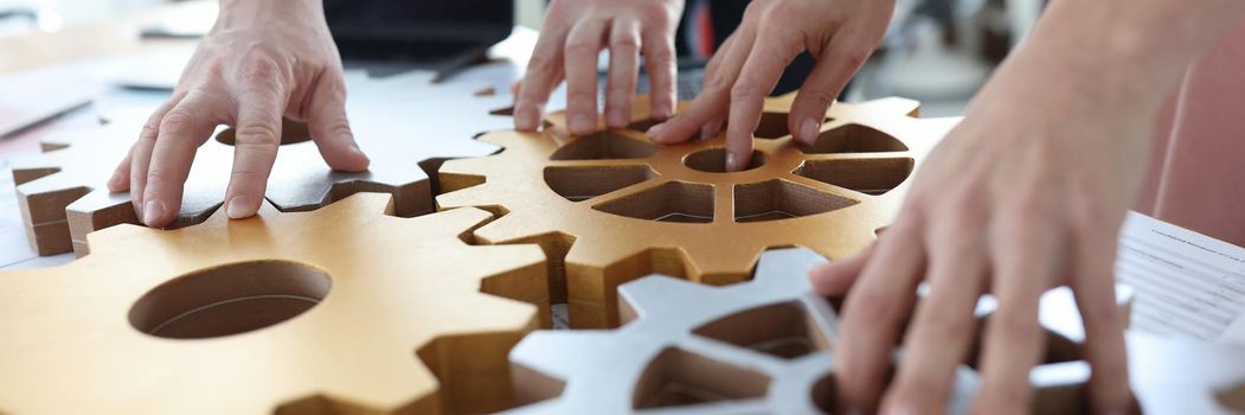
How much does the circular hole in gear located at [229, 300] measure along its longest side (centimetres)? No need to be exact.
~8 cm
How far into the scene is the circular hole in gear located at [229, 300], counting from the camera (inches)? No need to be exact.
~26 in
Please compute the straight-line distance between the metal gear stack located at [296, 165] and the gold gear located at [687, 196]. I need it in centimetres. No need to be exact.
~19 cm
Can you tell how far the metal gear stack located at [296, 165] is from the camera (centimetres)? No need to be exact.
~77 cm
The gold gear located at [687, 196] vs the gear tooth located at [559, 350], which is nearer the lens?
the gear tooth
